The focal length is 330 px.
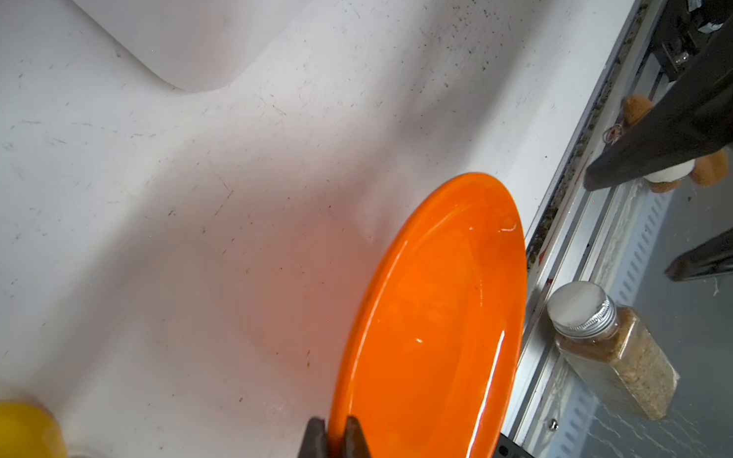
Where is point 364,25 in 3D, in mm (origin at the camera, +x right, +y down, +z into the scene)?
(-3, -127, 230)

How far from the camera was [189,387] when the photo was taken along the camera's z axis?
0.171 metres

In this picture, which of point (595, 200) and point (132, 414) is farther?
point (595, 200)

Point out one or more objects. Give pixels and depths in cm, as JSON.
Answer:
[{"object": "orange plate", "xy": [433, 342], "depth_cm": 15.0}]

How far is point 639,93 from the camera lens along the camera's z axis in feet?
1.306

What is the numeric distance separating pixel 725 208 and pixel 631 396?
13.33 inches

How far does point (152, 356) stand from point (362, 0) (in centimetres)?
24.3

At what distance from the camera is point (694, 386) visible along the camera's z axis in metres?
0.426

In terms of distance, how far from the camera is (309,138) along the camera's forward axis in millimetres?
207

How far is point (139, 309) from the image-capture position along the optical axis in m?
0.160

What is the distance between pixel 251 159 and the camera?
0.621ft

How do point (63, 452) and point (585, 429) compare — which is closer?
point (63, 452)

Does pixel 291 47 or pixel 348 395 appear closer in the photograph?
pixel 348 395

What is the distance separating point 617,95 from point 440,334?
0.358 metres

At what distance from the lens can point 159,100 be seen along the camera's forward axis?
0.546 ft

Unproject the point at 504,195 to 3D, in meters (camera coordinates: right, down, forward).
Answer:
(0.056, -0.013, 0.146)

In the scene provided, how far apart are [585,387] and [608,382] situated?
49mm

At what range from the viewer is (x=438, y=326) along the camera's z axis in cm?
15.2
